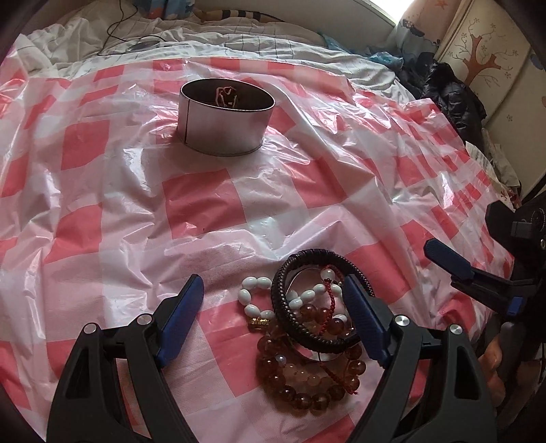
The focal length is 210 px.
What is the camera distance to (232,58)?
0.32m

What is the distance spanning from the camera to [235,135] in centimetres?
18.2

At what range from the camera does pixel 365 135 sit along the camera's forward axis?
0.30m

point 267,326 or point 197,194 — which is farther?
point 197,194

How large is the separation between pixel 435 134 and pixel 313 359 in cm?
81.3

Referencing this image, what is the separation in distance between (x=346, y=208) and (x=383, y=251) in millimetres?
58

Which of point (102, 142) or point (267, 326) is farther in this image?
point (102, 142)

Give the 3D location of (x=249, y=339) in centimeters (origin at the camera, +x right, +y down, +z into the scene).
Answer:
(-1.3, 6.9, 10.9)

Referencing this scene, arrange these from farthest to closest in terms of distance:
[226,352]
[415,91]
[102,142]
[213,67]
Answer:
[415,91] > [213,67] > [102,142] > [226,352]

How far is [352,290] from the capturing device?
101mm

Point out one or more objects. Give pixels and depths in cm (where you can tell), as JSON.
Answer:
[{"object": "pink checked plastic sheet", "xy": [205, 204], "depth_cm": 15.5}, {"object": "thin red cord", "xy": [332, 308]}, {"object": "black cable", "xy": [109, 34]}, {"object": "black braided bangle", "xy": [290, 273]}, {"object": "tin", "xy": [225, 116], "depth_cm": 16.3}]

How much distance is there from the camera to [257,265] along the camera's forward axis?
0.14m

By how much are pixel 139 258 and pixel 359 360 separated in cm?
16.0

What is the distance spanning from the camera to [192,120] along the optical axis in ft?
0.55

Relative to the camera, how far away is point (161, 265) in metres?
0.12

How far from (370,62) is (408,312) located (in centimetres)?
104.8

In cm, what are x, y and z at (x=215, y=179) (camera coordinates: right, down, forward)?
(-4.7, -3.6, 17.1)

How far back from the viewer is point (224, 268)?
0.13m
